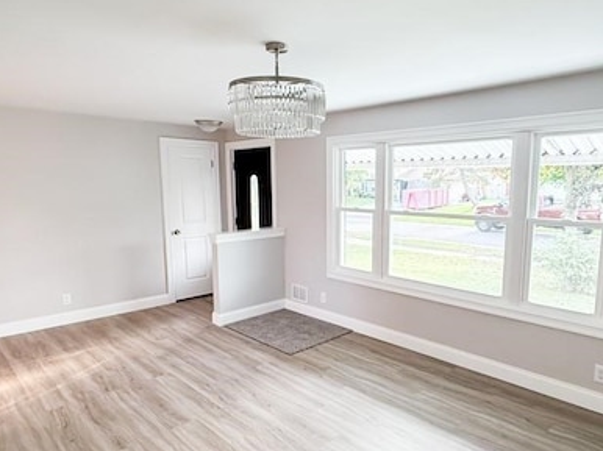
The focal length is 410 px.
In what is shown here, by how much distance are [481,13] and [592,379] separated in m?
2.47

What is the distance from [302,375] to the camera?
3.33 m

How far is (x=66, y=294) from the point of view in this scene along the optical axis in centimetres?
478

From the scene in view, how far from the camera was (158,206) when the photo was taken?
17.7ft

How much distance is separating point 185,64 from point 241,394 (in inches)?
91.0

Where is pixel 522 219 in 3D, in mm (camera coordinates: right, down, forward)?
(1683, -43, 2937)

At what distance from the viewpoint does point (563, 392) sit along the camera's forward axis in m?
2.71

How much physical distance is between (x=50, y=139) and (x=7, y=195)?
698mm

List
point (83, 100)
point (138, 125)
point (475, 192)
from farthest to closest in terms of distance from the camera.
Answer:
point (138, 125) → point (83, 100) → point (475, 192)

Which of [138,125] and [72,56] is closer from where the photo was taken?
[72,56]

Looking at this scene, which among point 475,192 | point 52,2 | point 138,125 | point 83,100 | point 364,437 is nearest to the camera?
point 52,2

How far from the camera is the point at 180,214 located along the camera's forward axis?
5.59m

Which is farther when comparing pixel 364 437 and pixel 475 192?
pixel 475 192

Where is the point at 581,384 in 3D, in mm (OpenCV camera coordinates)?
(1969, 1118, 2629)

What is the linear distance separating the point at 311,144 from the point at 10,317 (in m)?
3.58

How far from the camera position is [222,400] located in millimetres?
3004

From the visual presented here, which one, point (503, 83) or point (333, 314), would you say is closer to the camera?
point (503, 83)

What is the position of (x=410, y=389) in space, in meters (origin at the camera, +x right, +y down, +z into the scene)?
(0.85, 1.26, 3.02)

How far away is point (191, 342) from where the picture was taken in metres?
4.13

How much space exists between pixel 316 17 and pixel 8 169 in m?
3.84

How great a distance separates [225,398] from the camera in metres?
3.02

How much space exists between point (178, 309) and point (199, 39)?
3.77 meters

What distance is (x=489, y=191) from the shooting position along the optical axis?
319cm
